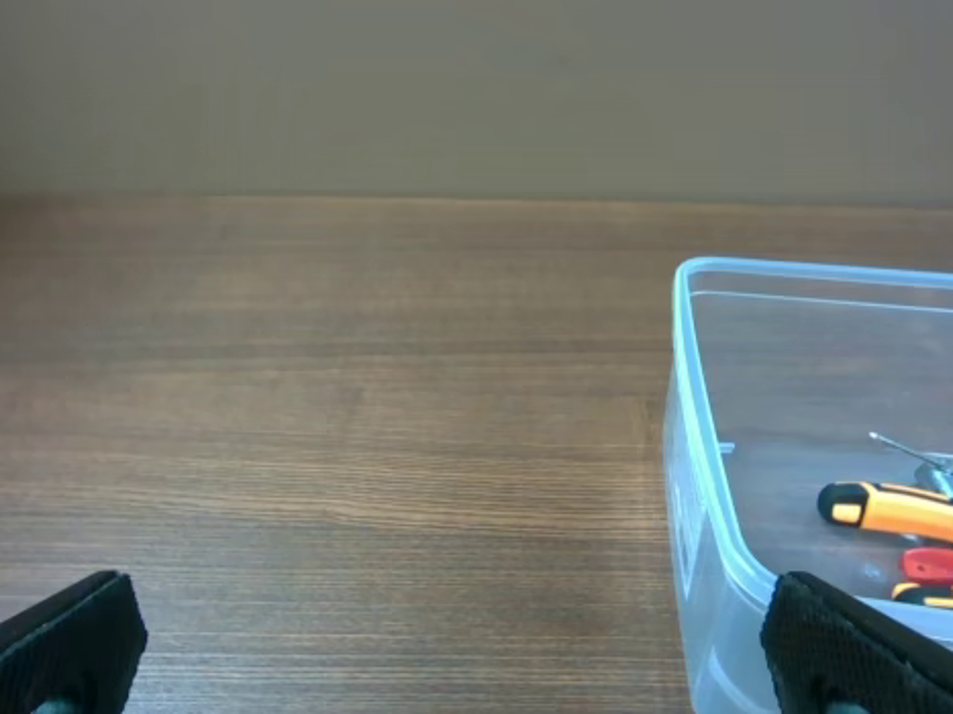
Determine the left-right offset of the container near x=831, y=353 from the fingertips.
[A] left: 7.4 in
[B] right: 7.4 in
B

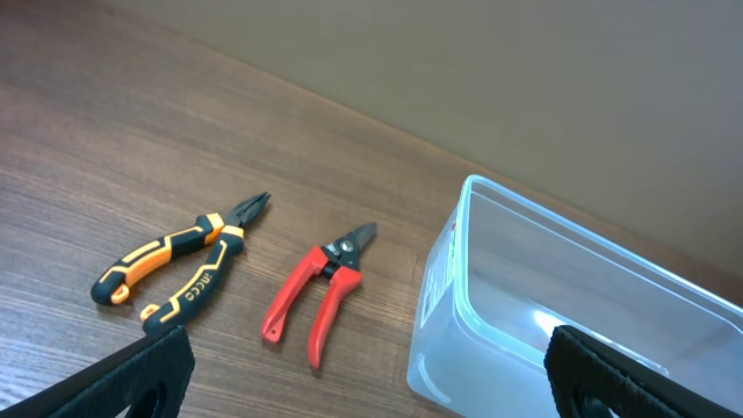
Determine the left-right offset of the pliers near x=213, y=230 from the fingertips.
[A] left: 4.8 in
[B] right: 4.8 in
A

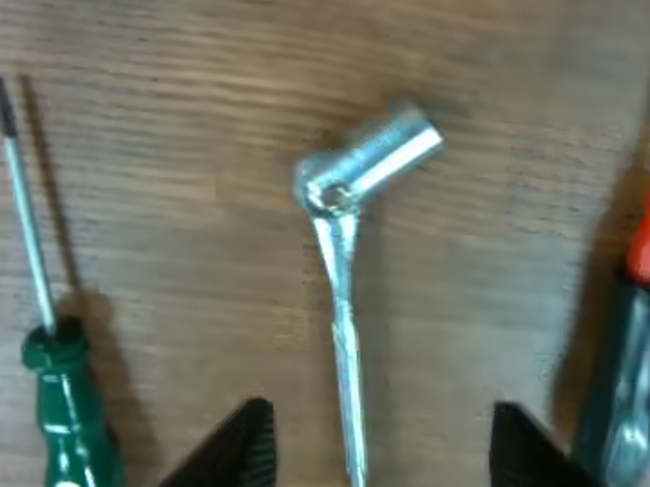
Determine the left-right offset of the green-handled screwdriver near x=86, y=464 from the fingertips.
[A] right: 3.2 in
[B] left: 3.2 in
B

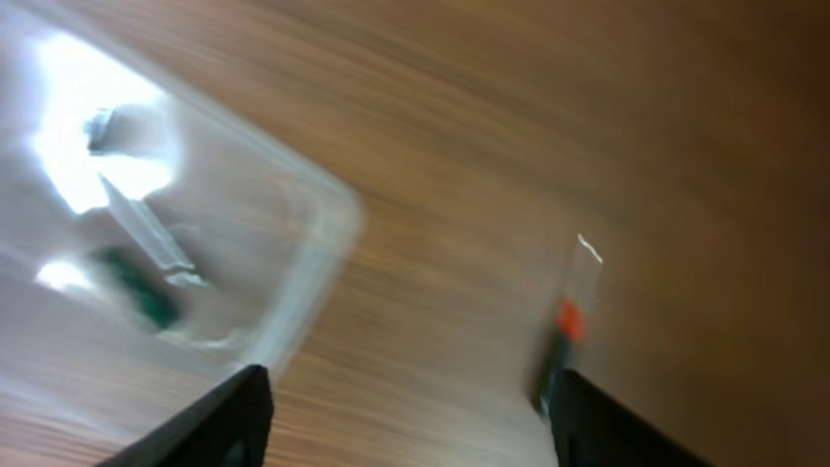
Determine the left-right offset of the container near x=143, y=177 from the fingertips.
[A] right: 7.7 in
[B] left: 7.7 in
B

